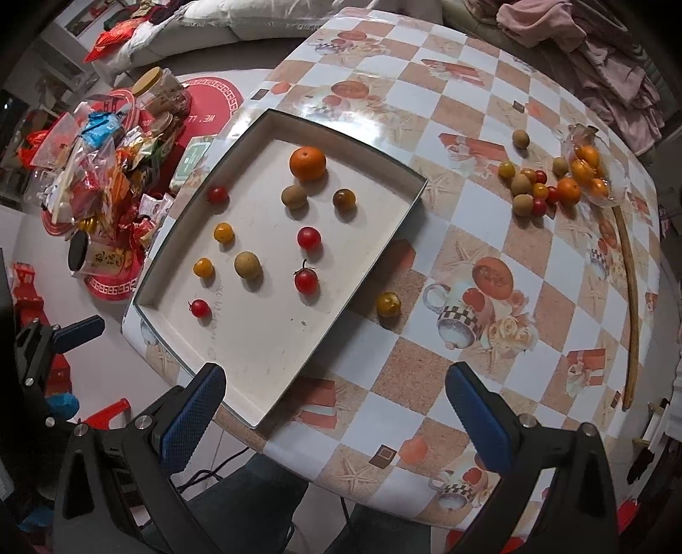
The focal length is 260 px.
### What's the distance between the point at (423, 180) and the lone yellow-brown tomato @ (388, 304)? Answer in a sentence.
The distance is about 12.2 cm.

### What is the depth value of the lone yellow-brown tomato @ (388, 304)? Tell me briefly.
23.0 cm from the camera.

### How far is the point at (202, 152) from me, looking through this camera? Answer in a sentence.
The camera is 45.3 cm from the point at (202, 152).

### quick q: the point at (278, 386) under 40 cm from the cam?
yes

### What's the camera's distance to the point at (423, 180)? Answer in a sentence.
The camera is 22.2 cm from the point at (423, 180).

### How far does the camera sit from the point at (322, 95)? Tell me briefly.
28.3 cm from the camera.

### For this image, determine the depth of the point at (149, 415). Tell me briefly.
Somewhere near 6.7 cm.

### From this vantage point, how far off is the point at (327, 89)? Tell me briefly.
28.4 cm.

